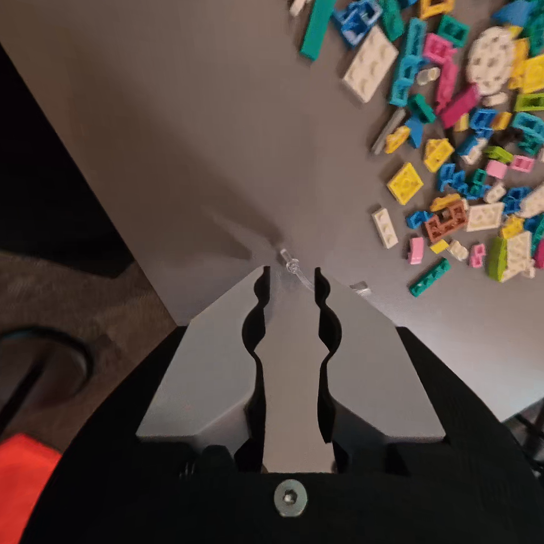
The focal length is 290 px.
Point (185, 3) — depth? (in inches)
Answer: It's roughly 4.8 in from the lens.
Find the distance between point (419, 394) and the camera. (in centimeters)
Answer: 6.8 cm.
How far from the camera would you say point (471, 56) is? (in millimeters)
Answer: It's about 149 mm away.
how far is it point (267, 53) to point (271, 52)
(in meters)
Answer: 0.002 m or so.
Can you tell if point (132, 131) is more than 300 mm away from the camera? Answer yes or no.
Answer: no
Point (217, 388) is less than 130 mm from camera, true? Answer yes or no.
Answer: yes
